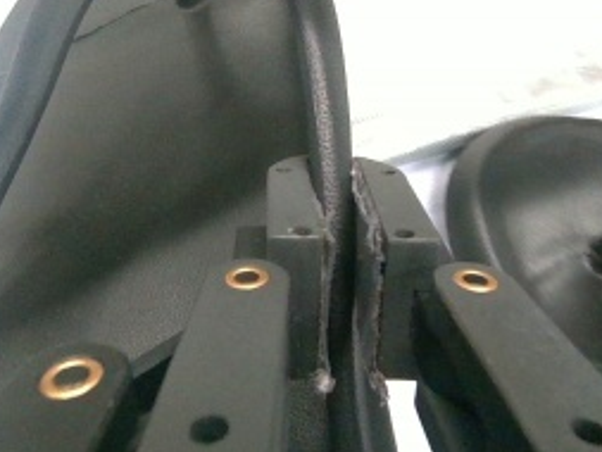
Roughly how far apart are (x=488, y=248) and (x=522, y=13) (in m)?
0.155

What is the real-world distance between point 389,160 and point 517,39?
0.103 metres

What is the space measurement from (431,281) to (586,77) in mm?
194

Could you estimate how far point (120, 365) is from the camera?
62 millimetres

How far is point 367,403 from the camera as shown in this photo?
0.093 meters

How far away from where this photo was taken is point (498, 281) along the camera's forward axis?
0.249 feet

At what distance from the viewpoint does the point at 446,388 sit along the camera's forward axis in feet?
0.236

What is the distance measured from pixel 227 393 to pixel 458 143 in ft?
0.540

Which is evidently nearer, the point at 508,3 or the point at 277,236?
the point at 277,236

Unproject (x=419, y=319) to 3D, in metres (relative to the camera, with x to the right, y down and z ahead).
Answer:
(0.018, 0.015, 0.081)

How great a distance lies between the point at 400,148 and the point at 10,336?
0.140 metres

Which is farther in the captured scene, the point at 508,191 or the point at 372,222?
the point at 508,191

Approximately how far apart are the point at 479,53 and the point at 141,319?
189mm

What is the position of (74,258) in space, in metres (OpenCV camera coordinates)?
(-0.062, 0.009, 0.141)

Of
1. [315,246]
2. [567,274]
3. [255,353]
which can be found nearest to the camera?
[255,353]

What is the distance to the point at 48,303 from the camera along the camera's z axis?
13.3 centimetres

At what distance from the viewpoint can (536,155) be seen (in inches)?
6.80

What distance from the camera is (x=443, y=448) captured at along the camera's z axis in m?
0.071

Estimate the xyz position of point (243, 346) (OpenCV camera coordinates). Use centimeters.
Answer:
(-0.7, 1.5, 6.4)

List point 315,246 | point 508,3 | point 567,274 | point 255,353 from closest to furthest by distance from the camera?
1. point 255,353
2. point 315,246
3. point 567,274
4. point 508,3

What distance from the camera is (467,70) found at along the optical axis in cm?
22.5

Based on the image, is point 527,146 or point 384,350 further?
point 527,146

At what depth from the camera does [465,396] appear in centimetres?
6.6
